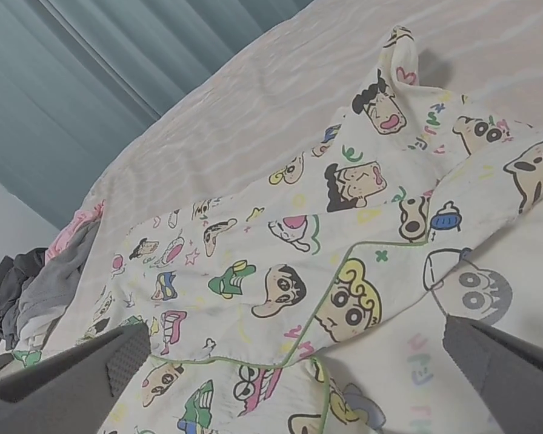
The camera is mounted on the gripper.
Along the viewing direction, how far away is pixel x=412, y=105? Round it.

Approx. 9in.

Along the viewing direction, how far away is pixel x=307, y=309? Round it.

Approx. 8in.

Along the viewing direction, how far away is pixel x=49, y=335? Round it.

Approx. 22in.

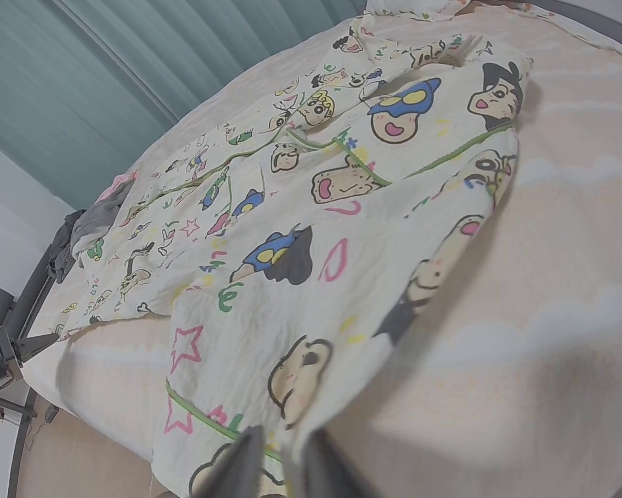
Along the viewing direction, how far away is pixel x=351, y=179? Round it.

Approx. 6in.

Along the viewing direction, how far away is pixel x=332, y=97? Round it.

Approx. 10in.

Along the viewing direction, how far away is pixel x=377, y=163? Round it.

Approx. 6in.

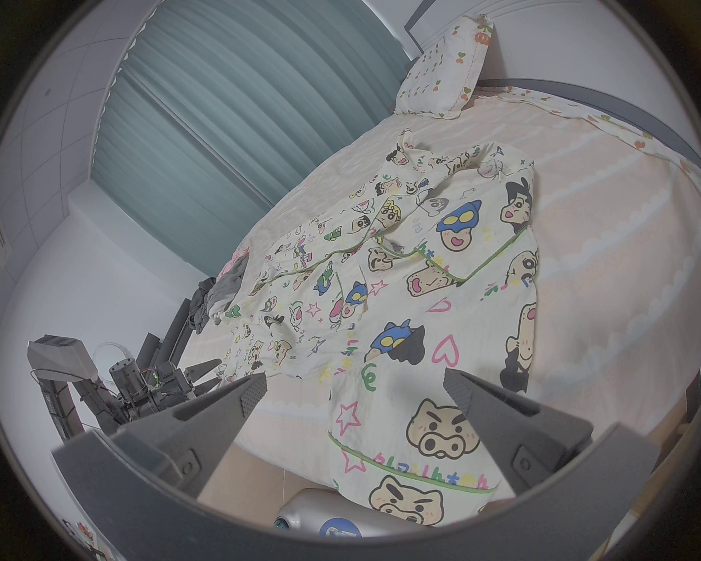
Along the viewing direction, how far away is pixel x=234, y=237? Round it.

Approx. 77in.

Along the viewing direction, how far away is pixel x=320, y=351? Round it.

Approx. 7in.

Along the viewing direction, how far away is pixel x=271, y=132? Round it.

Approx. 47in.

